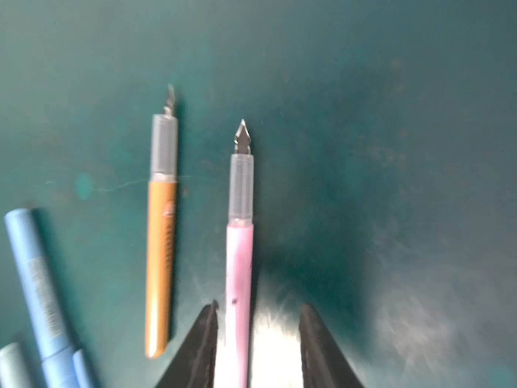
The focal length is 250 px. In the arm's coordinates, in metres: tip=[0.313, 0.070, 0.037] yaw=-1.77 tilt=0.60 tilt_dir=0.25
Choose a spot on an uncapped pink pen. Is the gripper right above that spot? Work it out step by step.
Uncapped pink pen: pixel (239, 254)
Spot straight below the gripper: (269, 295)
Error right in the picture ≈ -0.011 m
Error up in the picture ≈ 0.019 m
Picture right, in the arm's axes = (cos(yaw), sin(yaw)) = (cos(-1.77), sin(-1.77)) = (-0.198, -0.980)
Picture up, in the arm's axes = (-sin(yaw), cos(yaw)) = (0.980, -0.198)
Move = error right × picture right + error up × picture up = -0.011 × (-0.198, -0.980) + 0.019 × (0.980, -0.198) = (0.021, 0.007) m
Goal = tip + move = (0.313, 0.070) + (0.021, 0.007) = (0.334, 0.077) m
Distance to move = √(0.021² + 0.007²) = 0.022 m
Lined up (within 0.02 m)? 0.022 ≥ 0.02, so no
